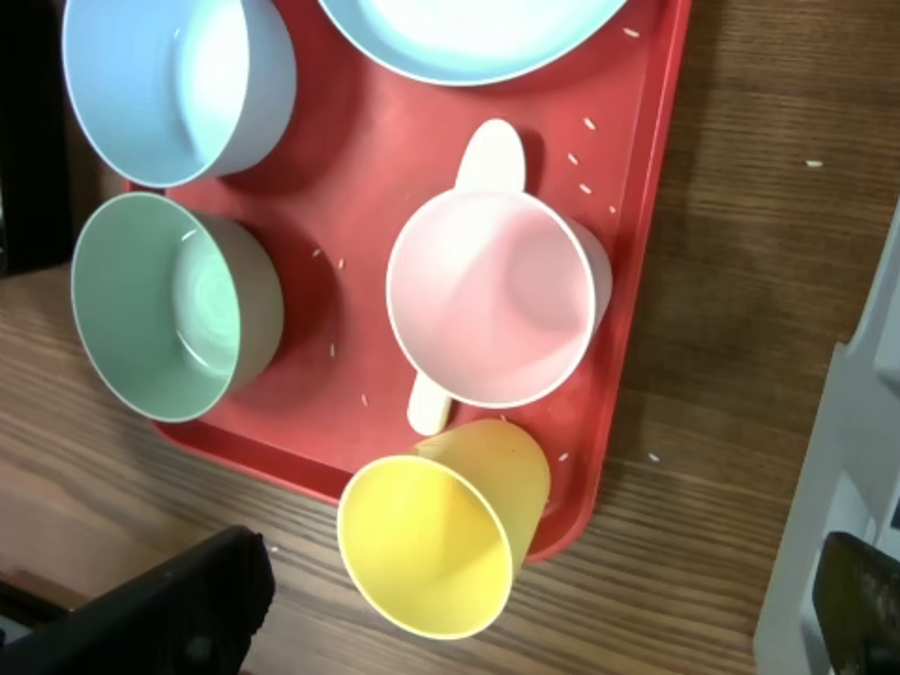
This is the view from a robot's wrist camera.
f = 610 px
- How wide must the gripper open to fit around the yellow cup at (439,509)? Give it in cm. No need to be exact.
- 8 centimeters.
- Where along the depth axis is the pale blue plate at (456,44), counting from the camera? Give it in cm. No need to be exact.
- 28 centimeters.
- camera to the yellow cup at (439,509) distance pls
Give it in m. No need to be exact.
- 0.29 meters.
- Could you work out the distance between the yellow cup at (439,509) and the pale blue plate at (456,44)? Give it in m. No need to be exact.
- 0.22 meters.
